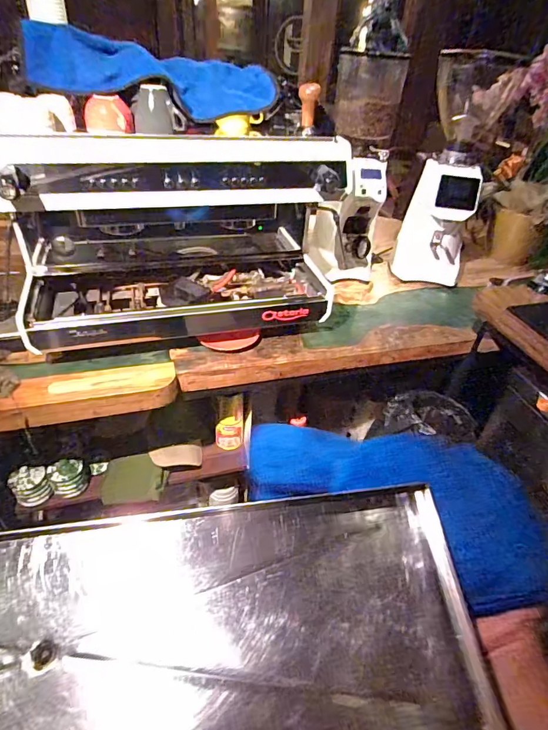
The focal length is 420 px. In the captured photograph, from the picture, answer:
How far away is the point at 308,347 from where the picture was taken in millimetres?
1065

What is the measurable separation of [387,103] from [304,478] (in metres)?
1.03

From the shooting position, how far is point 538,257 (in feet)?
4.60

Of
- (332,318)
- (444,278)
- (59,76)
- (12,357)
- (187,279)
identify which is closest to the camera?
(59,76)

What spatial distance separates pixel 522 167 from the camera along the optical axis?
1378mm

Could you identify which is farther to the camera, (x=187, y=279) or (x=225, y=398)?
(x=225, y=398)

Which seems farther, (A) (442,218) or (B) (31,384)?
(A) (442,218)

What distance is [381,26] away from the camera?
1.02m

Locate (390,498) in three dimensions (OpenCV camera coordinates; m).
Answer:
(0.108, 0.123, 0.388)

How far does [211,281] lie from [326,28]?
1.58 m

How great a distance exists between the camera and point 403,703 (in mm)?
339

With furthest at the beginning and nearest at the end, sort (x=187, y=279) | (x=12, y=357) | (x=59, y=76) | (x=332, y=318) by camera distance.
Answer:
1. (x=332, y=318)
2. (x=187, y=279)
3. (x=12, y=357)
4. (x=59, y=76)

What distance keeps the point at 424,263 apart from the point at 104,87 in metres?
0.99

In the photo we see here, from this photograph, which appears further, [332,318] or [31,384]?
[332,318]

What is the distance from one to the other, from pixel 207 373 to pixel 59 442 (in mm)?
471

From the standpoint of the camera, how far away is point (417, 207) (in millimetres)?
1297

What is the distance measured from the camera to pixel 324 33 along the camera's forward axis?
6.273ft

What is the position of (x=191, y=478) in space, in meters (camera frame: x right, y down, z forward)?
(-0.242, 0.332, 1.231)

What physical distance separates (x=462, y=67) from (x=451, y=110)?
105 mm

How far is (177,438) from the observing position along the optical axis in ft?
4.01

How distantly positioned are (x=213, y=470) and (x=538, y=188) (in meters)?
1.35

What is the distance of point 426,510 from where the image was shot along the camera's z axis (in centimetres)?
37.3

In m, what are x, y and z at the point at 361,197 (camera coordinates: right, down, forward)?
(0.242, -0.461, 1.157)
